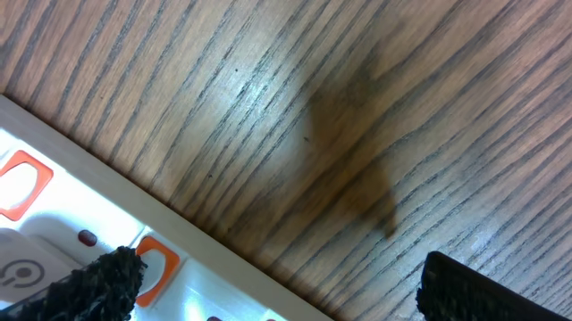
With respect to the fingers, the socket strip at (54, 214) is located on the left.
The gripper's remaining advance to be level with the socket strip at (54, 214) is 10 mm.
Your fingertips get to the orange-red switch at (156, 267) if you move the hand 45 mm left, 7 mm down and 5 mm forward.
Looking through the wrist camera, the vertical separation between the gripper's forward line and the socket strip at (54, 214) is 12 mm up.
